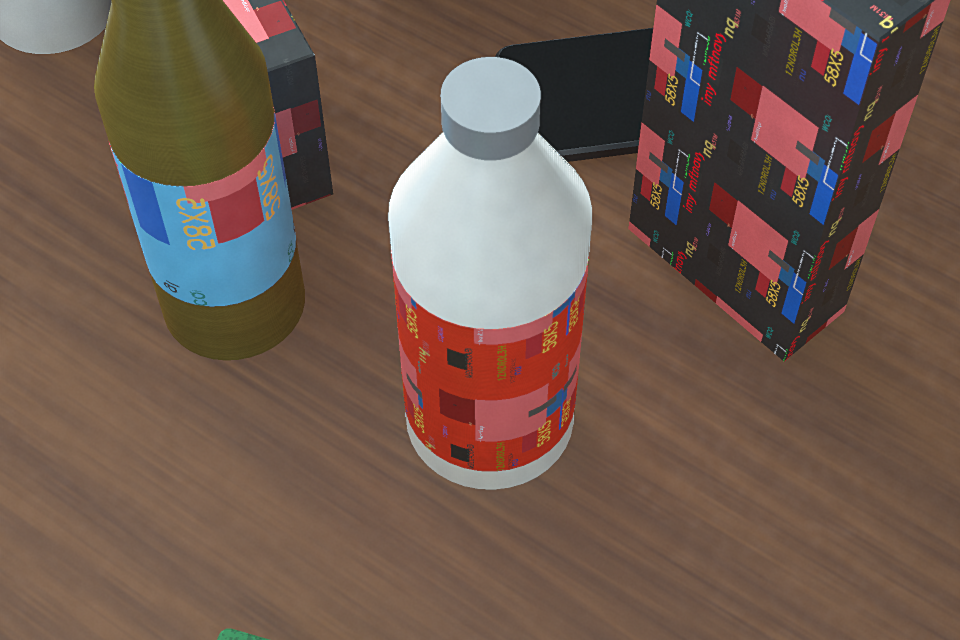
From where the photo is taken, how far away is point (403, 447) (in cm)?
62.4

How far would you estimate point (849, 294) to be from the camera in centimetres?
64.7

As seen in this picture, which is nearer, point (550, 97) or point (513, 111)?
point (513, 111)

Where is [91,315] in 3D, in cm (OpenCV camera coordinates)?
(-16.3, -0.2, 66.0)

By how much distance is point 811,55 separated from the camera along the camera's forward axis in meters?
0.518

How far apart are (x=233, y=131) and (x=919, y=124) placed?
335 mm

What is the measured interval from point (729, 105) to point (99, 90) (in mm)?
223

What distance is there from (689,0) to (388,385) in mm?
198

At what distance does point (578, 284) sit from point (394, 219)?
0.066 meters

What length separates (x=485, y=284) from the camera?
1.642 ft

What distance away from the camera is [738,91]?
1.840 ft

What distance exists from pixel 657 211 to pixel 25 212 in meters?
0.275

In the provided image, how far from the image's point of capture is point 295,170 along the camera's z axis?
66.9cm

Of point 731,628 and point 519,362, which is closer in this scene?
point 519,362

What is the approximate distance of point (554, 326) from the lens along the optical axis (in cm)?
53.1

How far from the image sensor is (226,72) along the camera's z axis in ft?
1.727

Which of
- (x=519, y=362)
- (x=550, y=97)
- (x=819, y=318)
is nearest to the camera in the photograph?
(x=519, y=362)

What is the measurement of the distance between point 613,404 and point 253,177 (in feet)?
0.573

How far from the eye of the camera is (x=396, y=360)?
0.647m

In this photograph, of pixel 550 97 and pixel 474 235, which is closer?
pixel 474 235

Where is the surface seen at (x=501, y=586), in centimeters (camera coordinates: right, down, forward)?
(0.8, 10.0, 59.2)

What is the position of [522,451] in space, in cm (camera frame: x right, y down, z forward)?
(1.6, 4.9, 59.3)

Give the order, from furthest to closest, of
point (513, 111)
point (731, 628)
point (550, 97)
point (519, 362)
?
point (550, 97)
point (731, 628)
point (519, 362)
point (513, 111)
